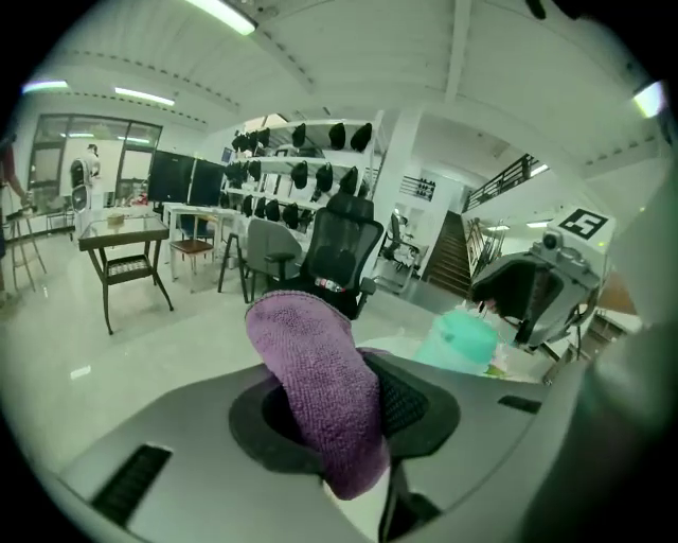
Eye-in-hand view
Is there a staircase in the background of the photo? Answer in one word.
Yes

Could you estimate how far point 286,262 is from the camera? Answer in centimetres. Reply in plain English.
104.8 centimetres.

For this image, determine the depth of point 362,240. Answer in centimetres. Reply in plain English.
It's 113.7 centimetres away.

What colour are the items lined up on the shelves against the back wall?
Black

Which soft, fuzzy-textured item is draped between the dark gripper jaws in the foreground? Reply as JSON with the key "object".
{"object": "cloth"}

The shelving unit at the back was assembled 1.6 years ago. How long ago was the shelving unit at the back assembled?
1.6 years ago

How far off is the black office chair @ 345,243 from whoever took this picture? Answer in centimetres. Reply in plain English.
About 115.5 centimetres.

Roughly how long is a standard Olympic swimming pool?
An Olympic swimming pool is 50 metres long.

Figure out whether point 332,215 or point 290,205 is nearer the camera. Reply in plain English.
The nearer one is point 332,215.

